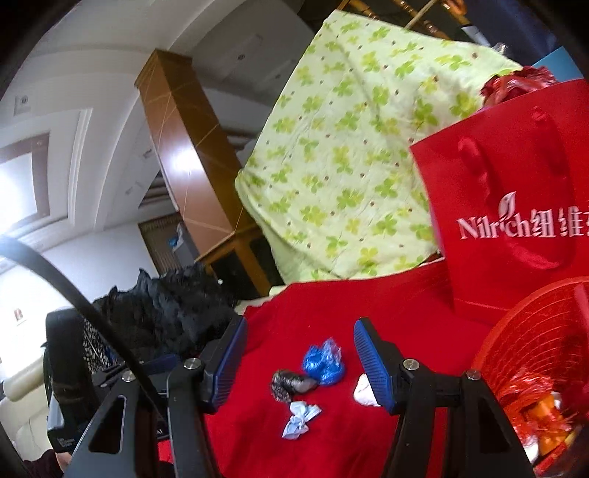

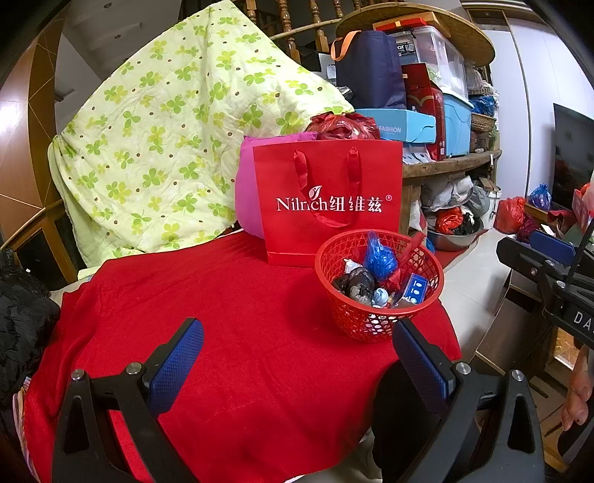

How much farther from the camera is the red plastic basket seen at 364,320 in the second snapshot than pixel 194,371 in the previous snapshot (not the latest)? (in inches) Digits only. 10.6
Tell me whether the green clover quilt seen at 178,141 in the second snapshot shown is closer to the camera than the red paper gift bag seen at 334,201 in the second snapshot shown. No
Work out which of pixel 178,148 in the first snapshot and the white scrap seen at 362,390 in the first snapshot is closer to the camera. white scrap seen at 362,390 in the first snapshot
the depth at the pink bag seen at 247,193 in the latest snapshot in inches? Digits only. 33.0
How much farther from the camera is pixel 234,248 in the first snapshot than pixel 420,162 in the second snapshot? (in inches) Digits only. 21.4
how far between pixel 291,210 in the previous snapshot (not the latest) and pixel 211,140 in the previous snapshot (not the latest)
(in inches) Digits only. 29.8
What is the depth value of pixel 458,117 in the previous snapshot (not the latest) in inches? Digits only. 15.7
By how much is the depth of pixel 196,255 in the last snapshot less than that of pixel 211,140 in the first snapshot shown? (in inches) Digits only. 18.6
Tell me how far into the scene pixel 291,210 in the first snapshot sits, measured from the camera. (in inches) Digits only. 46.0
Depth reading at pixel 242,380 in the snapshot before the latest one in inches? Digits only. 21.9
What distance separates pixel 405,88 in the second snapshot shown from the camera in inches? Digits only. 24.2
